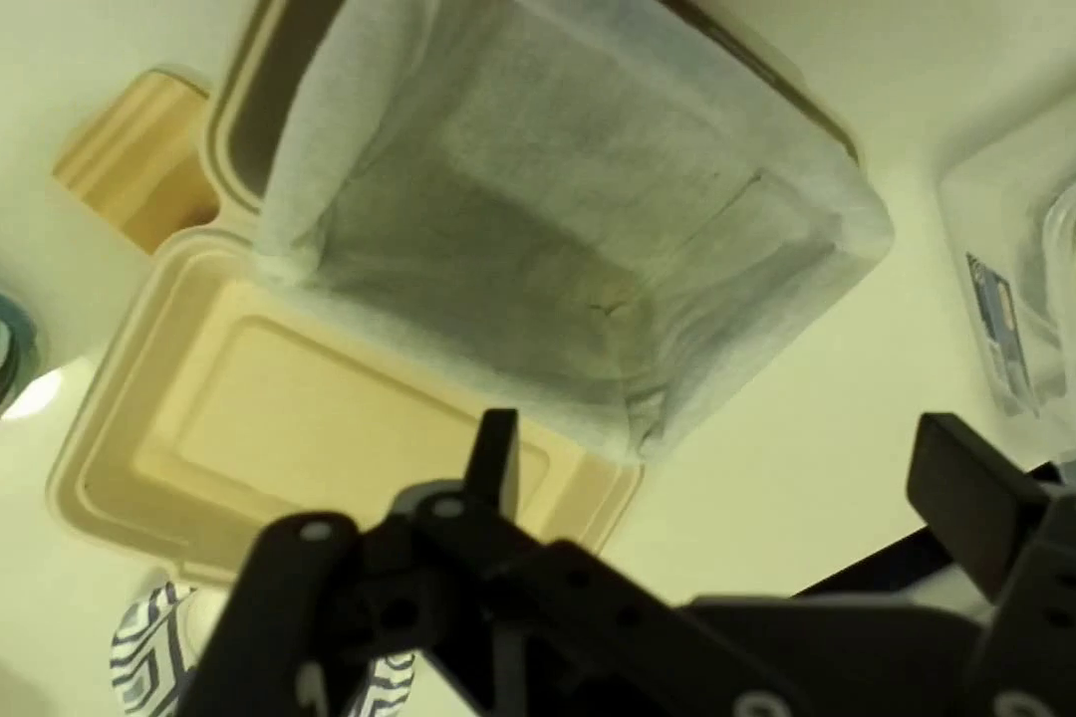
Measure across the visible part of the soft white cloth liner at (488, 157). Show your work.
Actual size ≈ 21.7 cm
Edge pixels: (310, 66), (809, 323)
Apparent size = √((809 − 310)² + (323 − 66)²) = 561 px
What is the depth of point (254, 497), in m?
0.38
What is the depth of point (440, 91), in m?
0.30
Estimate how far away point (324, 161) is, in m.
0.23
